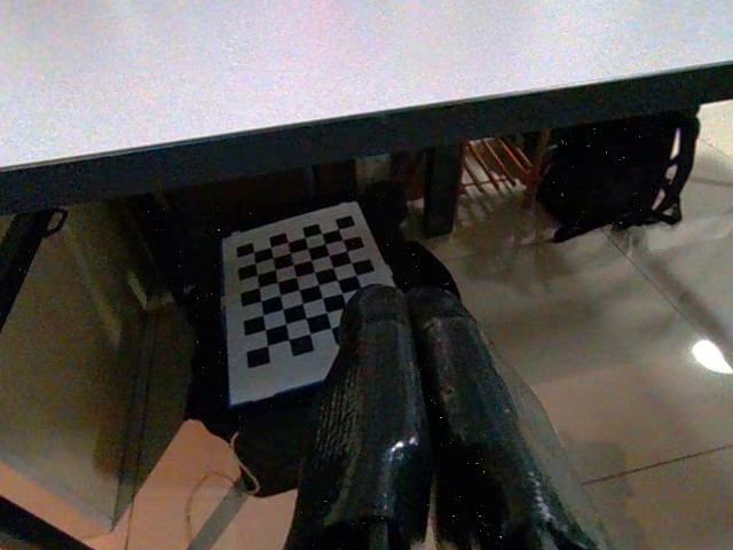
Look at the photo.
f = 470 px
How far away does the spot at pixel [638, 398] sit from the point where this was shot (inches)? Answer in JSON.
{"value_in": 33.4}
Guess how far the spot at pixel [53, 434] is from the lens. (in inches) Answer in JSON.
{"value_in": 25.0}
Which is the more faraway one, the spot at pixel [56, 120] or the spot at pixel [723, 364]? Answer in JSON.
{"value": "spot at pixel [723, 364]"}
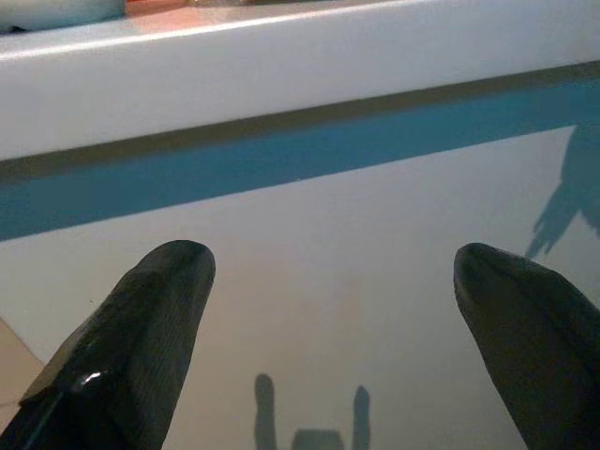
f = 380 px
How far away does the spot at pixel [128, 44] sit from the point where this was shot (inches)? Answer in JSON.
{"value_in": 5.2}
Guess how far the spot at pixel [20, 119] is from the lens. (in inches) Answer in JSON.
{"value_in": 5.3}
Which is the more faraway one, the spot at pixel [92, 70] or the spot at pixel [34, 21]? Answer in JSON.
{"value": "spot at pixel [34, 21]"}
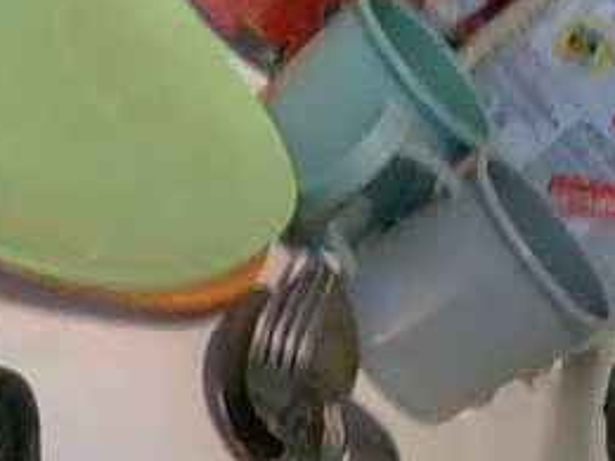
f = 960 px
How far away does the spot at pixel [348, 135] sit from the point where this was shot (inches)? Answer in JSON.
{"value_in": 14.7}
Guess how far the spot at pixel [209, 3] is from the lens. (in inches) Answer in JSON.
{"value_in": 17.7}
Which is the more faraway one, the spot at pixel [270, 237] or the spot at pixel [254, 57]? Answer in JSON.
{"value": "spot at pixel [254, 57]"}
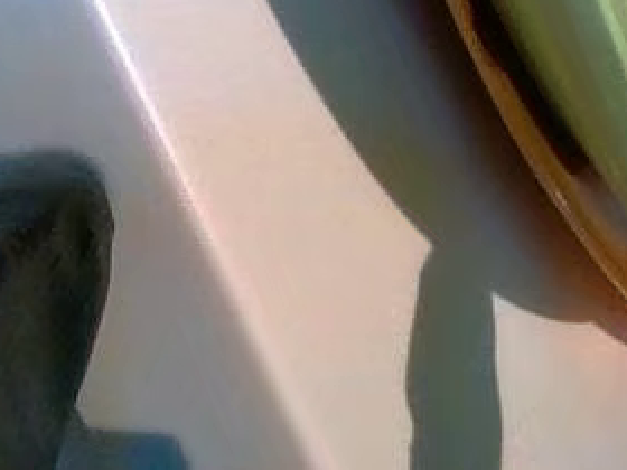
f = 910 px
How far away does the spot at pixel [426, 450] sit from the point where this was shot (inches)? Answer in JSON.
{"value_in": 4.7}
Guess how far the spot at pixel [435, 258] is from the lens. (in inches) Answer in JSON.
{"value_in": 5.2}
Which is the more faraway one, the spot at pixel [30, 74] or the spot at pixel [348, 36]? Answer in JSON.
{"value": "spot at pixel [348, 36]"}
